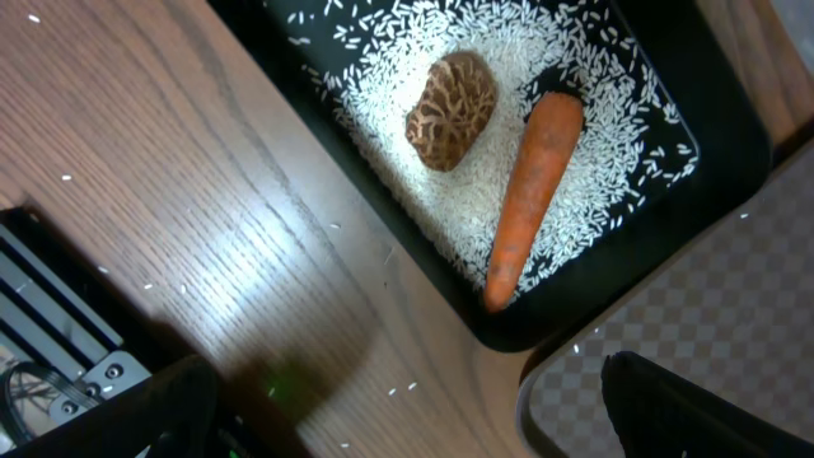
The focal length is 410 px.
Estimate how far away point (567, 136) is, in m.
0.22
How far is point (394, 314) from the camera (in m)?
0.28
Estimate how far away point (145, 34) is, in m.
0.23
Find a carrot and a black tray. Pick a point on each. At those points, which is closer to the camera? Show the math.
Carrot: at (555, 121), depth ≈ 22.1 cm
Black tray: at (555, 309), depth ≈ 26.1 cm
Comparison: 22.1 < 26.1
Answer: carrot
